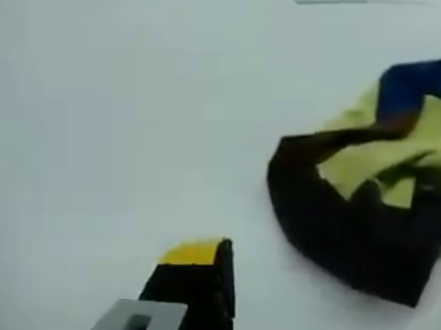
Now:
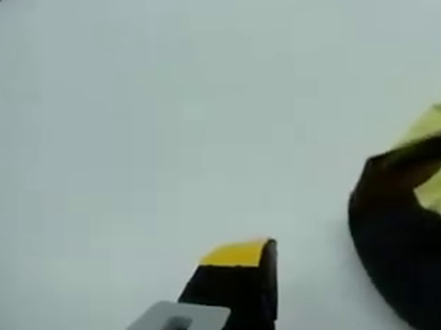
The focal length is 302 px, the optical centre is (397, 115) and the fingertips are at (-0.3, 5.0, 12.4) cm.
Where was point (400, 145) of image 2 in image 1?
[310, 133]
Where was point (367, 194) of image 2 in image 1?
[280, 162]
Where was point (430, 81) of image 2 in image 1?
[348, 93]
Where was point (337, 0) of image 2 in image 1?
[296, 27]
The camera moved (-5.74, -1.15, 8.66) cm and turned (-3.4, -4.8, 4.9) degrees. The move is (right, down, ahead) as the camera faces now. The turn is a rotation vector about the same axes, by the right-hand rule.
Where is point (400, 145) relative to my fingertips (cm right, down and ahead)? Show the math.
Match in image 1: (310, 133)
Lens distortion: small
Corrected for the turn = (310, 133) rotated by (3.4, 4.8, -4.9) degrees = (338, 121)
Disparity in x = 338 − 400 = -62 px
Pixels from centre = 338 − 397 = -59 px
Depth = (focal length × move right − pixels from centre × move ahead) / disparity = (302 × (-5.74) − (-59) × 8.66) / (-62) = (-1733.48 − (-510.94)) / (-62) = -1222.54 / (-62) = 19.7 cm
Right of the camera = (x − centre x) × depth / focal length = (400 − 397) × 19.7 / 302 = 0.2 cm
Down from the camera = (y − centre y) × depth / focal length = (145 − 115) × 19.7 / 302 = 2.0 cm
From the fingertips = (right, down, depth) − fingertips = (0.2, 2.0, 19.7) − (-0.3, 5.0, 12.4) = (0.5, -3.0, 7.3) cm
Between the fingers? no
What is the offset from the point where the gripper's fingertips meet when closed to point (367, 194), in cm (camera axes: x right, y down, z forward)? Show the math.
Match in image 1: (280, 162)
Lens distortion: too large to triangulate
Estimated depth ≈ 15.5 cm
Right of the camera ≈ -1.6 cm
Down from the camera ≈ 4.2 cm
From the fingertips = (right, down, depth) − fingertips = (-1.6, 4.2, 15.5) − (-0.3, 5.0, 12.4) = (-1.3, -0.8, 3.1) cm
Between the fingers? no
